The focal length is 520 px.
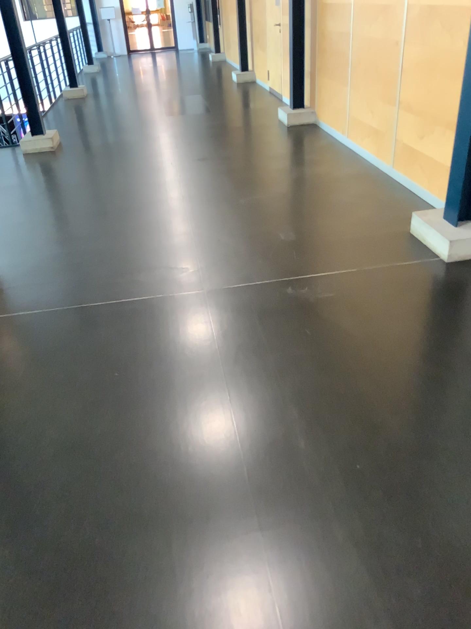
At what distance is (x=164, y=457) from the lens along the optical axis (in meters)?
1.97

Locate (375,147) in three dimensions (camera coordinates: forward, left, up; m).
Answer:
(4.95, -1.34, 1.53)

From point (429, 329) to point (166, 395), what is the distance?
1325 mm

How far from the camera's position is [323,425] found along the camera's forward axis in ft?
6.76

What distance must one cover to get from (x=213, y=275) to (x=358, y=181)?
2.08 metres

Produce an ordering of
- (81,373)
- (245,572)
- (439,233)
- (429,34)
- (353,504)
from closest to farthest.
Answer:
1. (245,572)
2. (353,504)
3. (81,373)
4. (439,233)
5. (429,34)

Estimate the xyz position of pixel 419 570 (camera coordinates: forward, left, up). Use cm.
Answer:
(152, -54, -77)

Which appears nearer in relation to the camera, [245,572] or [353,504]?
[245,572]

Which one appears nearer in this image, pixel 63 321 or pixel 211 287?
pixel 63 321

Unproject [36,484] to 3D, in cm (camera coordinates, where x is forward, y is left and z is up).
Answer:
(189, 72, -64)

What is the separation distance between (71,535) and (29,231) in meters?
2.95

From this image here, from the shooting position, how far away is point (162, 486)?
72.8 inches

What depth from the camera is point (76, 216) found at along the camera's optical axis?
4.32 meters

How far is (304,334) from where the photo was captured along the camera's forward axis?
8.61ft

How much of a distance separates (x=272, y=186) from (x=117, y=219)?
4.59 feet

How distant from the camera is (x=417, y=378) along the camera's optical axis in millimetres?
2264

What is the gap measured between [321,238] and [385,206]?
781mm

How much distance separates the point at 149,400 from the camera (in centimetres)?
226

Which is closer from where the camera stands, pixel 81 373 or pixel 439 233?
pixel 81 373

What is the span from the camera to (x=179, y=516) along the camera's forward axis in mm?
1735

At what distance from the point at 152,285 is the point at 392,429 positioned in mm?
1735

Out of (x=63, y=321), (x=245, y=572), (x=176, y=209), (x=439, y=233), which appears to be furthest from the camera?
(x=176, y=209)

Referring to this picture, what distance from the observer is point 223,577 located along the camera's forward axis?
1.54m
